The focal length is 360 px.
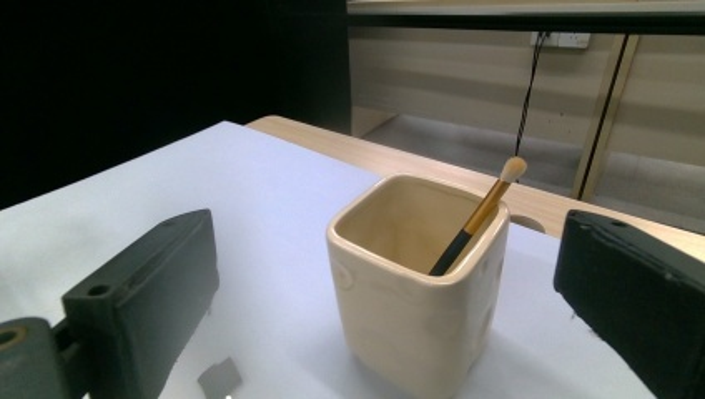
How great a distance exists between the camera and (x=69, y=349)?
54mm

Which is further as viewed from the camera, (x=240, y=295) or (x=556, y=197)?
(x=556, y=197)

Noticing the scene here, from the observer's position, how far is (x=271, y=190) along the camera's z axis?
456mm

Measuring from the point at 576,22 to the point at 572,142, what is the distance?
0.617 meters

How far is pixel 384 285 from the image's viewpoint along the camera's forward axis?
0.178 meters

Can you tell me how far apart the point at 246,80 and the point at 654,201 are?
1622mm

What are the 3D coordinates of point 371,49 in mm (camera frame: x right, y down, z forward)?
(91, -692, 1668)

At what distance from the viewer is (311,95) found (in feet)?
4.864

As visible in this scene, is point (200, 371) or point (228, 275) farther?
point (228, 275)

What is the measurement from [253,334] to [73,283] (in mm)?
208

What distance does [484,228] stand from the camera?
0.207m

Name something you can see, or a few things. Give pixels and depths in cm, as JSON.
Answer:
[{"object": "cup", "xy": [416, 281], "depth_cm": 16.3}]

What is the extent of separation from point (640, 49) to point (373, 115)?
127.7cm

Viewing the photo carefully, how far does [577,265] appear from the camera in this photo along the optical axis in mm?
83

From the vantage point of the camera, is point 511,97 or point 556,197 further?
point 511,97

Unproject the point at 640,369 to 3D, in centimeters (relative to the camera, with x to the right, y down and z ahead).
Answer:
(5.6, 3.3, 6.9)

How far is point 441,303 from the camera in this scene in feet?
0.542

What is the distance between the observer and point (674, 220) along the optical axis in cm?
128.5
